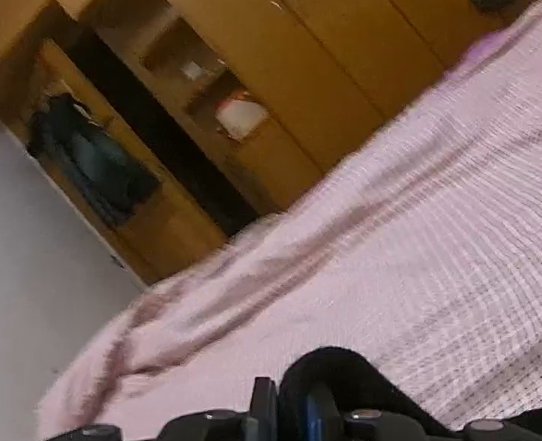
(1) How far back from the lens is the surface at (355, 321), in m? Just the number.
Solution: 0.62
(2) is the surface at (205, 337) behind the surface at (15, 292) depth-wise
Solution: no
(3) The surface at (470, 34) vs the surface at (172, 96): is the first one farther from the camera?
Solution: no
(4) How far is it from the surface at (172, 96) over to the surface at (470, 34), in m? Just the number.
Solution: 1.78
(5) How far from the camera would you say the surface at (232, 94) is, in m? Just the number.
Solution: 3.00
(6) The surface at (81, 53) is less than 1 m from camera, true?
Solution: no
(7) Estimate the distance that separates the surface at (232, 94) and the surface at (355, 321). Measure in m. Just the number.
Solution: 2.54
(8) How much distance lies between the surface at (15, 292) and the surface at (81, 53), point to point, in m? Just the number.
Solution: 1.54
